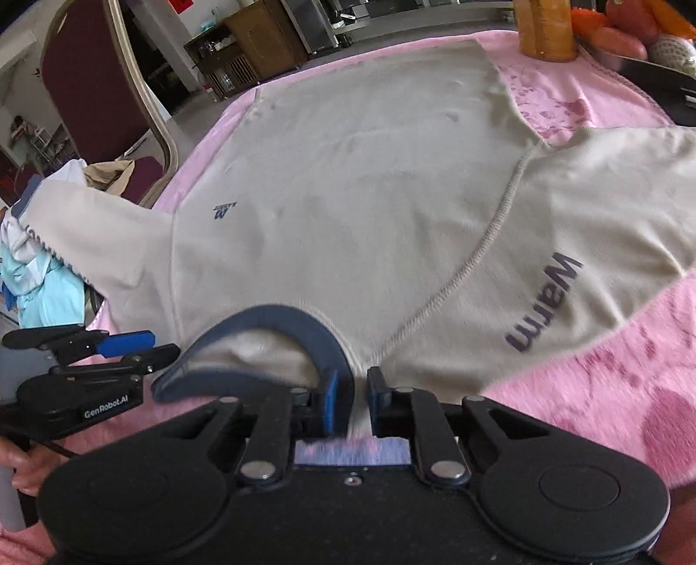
Between point <383, 302> and point <322, 450>, the nearer to the camera turns out to be point <322, 450>.
Of point <372, 25> and point <140, 380>, nearest the camera position is point <140, 380>.
Point <140, 380> and point <372, 25> are 248.3 cm apart.
